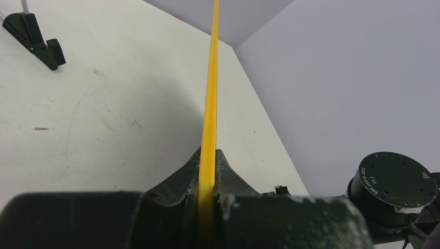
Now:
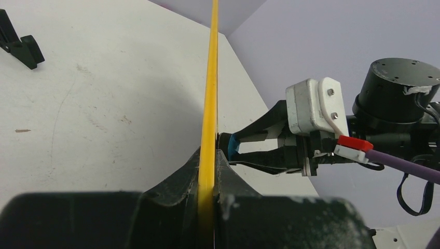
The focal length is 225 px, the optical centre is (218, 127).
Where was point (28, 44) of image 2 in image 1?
[53, 47]
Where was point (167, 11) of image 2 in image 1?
[178, 21]
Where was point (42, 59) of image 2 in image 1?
[64, 62]
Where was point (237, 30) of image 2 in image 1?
[244, 43]
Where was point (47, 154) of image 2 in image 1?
[62, 152]
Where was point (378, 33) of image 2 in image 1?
[381, 55]
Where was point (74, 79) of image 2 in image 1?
[91, 82]
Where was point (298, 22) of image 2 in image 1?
[303, 39]
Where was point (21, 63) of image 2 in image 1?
[43, 64]
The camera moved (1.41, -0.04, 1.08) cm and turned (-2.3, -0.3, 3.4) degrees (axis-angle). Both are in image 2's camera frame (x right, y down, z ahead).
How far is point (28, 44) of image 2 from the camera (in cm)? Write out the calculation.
Match in image 1: (53, 47)
Lens distortion: small
Without the rotation = (53, 47) rotated by (2.3, 0.3, -3.4) degrees = (48, 47)
Parallax in x = 48 − 28 = 20 px
Pixels from centre = 48 − 218 = -170 px
Depth = (focal length × move right − pixels from centre × move ahead) / parallax = (225 × 1.41 − (-170) × 1.08) / 20 = (317.25 − (-183.6)) / 20 = 500.85 / 20 = 25.0 cm
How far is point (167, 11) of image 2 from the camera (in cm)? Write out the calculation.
Match in image 1: (178, 21)
Lens distortion: small
Without the rotation = (178, 21) rotated by (2.3, 0.3, -3.4) degrees = (172, 12)
Parallax in x = 172 − 167 = 5 px, too small to triangulate
Depth ≈ 63.3 cm
